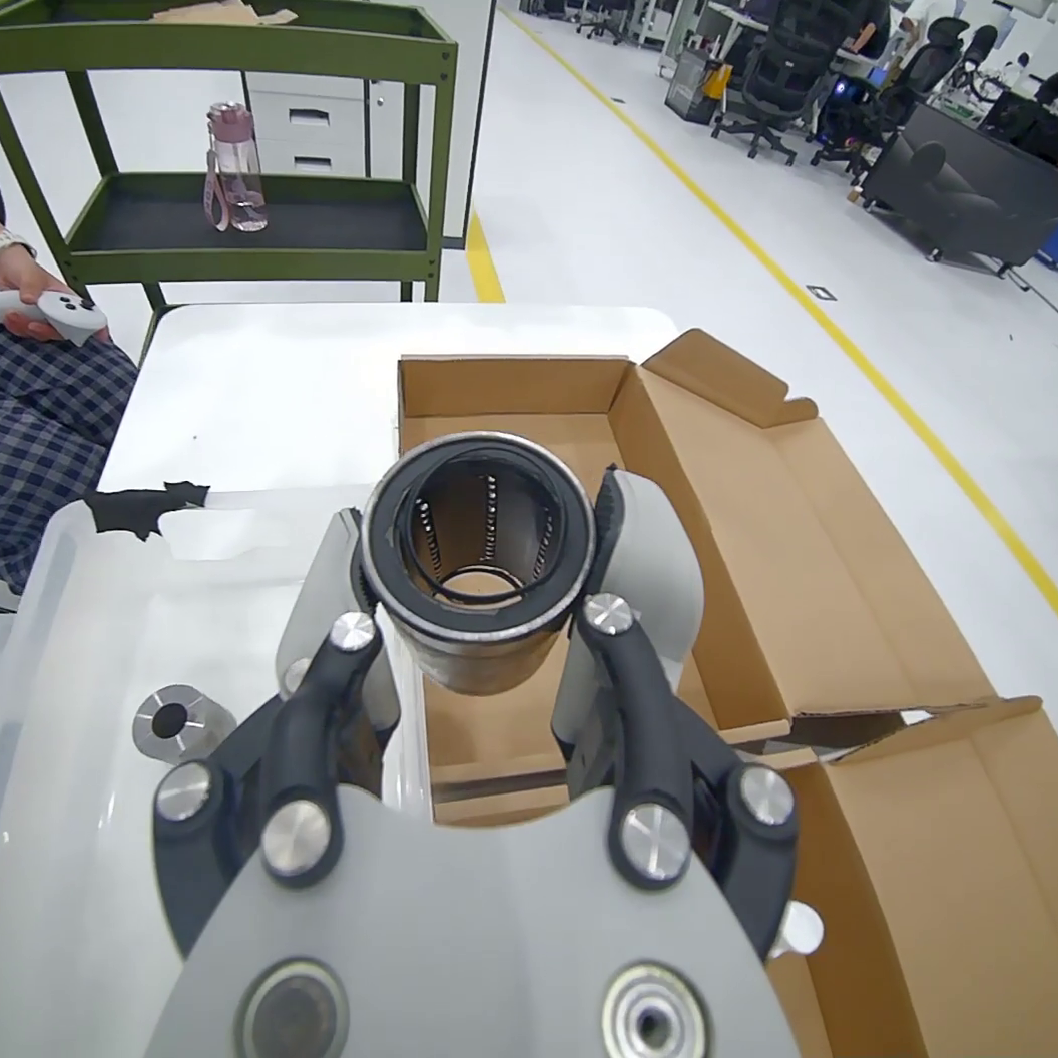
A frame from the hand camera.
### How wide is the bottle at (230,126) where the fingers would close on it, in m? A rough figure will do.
approximately 0.10 meters

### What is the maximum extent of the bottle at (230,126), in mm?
approximately 213 millimeters

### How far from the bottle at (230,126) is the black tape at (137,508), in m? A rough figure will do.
approximately 0.93 meters

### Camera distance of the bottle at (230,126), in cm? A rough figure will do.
approximately 82 centimeters

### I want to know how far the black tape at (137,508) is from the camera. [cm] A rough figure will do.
approximately 27 centimeters

